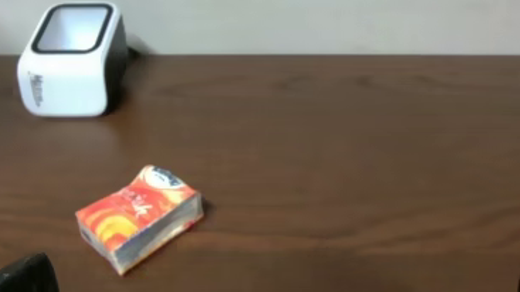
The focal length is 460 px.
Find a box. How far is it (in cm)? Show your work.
Position in the image: (132, 220)
Edge pixels: (123, 188), (161, 244)
Apparent span = √((161 - 123)² + (244 - 188)²) = 68 px
True span ≈ 4.7 cm
Distance = focal length × true span / apparent span = 460 × 4.7 / 68 = 31.8 cm
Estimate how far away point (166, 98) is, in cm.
50.0
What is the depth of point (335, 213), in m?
0.345
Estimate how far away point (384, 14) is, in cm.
57.2
